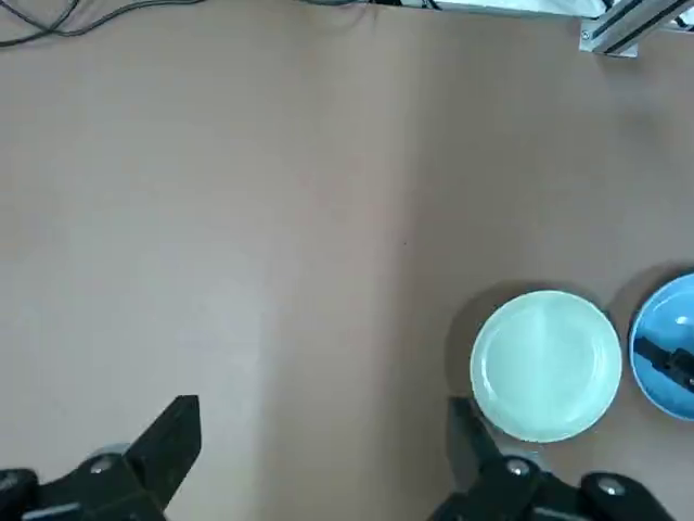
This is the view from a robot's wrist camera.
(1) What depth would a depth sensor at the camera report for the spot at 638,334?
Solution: 56.1 cm.
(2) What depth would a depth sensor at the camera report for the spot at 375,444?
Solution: 56.8 cm.
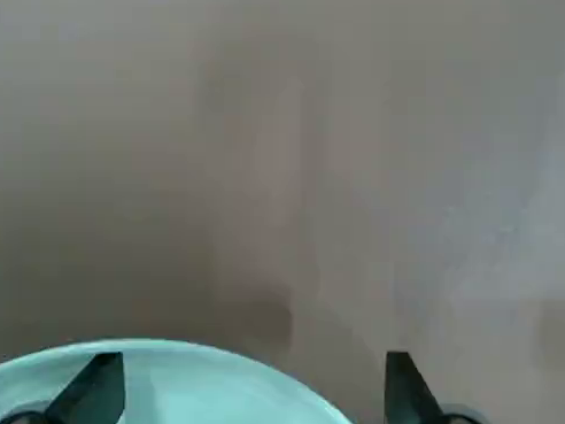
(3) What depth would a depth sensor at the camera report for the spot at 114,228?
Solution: 15.2 cm.
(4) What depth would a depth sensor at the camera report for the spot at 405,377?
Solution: 12.0 cm.
